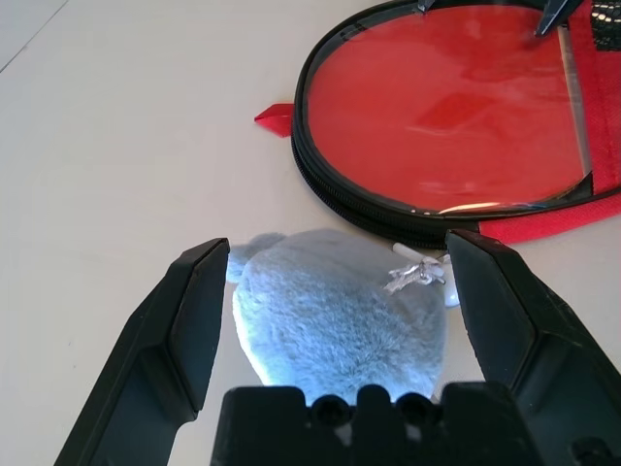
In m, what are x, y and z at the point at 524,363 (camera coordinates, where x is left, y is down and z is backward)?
(-0.044, 0.026, -0.077)

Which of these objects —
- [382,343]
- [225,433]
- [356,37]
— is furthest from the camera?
[356,37]

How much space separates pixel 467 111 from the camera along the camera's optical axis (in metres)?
0.22

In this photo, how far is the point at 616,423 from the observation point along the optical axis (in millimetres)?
61

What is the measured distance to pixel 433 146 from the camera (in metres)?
0.22

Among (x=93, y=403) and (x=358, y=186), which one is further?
(x=358, y=186)

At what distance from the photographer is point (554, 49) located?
0.23 m

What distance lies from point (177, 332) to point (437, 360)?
0.327 feet

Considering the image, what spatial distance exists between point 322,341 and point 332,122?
148mm

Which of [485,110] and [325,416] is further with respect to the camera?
[485,110]

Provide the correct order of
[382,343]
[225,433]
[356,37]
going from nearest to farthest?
1. [225,433]
2. [382,343]
3. [356,37]

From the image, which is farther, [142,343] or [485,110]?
[485,110]

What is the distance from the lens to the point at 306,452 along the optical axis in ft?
0.18

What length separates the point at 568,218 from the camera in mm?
181

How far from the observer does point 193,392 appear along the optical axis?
0.09 metres

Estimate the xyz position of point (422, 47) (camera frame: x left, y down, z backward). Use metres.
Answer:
(-0.075, -0.125, -0.253)

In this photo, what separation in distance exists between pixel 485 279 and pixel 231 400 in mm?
68

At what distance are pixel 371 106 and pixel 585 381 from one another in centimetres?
20.3

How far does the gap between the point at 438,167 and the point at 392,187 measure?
28 millimetres

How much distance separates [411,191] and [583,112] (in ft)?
0.34

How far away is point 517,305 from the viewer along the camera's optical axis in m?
0.08

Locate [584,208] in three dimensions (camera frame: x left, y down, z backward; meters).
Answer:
(-0.131, -0.012, -0.181)

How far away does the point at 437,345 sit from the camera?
0.14 meters
